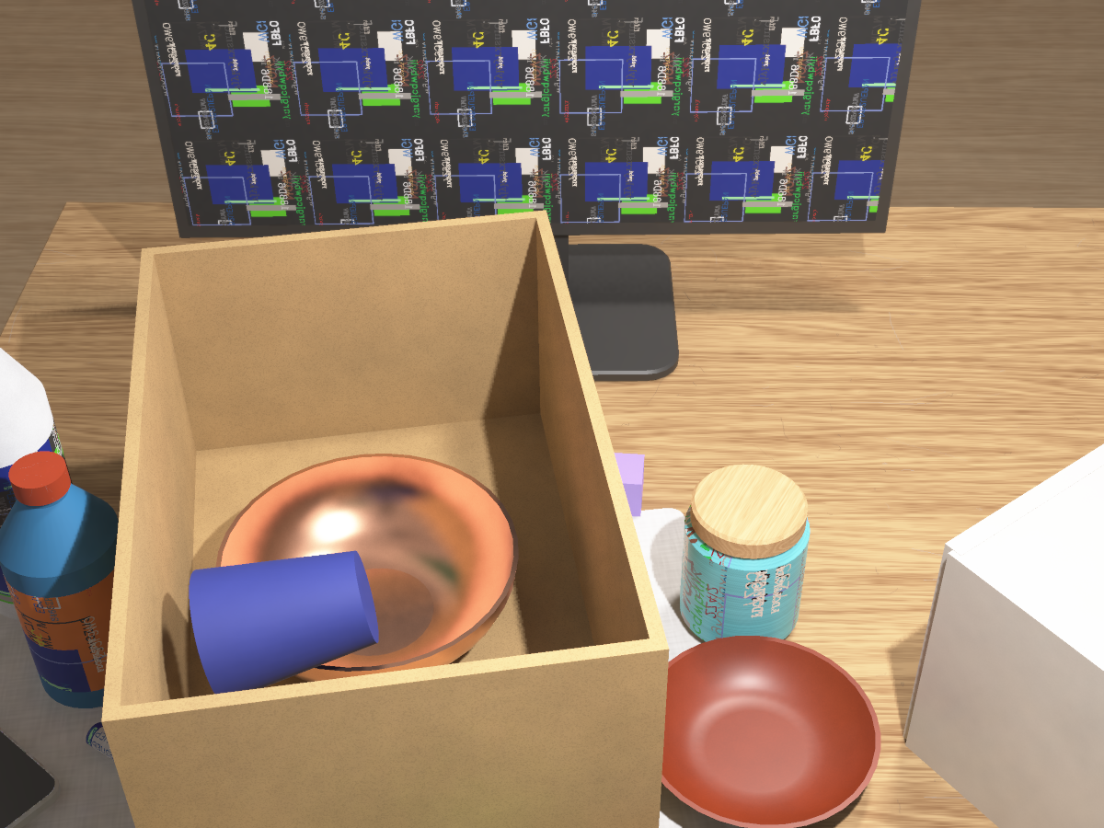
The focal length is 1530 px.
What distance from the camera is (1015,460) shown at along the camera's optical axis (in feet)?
3.50

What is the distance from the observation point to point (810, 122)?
1084 millimetres

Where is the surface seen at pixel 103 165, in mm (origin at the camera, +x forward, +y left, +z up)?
(2863, 838, 465)

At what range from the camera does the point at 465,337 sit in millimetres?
1049

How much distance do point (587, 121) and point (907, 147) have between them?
1927 millimetres

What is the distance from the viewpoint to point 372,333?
1035 mm

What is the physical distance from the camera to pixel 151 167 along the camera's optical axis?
285.3 centimetres

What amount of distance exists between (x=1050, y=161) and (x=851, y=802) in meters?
2.23

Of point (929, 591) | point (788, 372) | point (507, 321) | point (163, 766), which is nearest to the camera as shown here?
point (163, 766)

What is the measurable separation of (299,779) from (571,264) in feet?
1.96

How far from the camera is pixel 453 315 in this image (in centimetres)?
103.5

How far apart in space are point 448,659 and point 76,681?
0.717 feet

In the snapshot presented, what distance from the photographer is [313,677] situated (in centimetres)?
86.4

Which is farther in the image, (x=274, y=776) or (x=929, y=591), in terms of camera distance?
(x=929, y=591)

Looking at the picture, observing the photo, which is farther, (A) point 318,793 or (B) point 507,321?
(B) point 507,321

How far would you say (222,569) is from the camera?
0.83m

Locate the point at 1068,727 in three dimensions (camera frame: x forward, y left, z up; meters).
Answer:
(0.757, -0.255, -0.155)
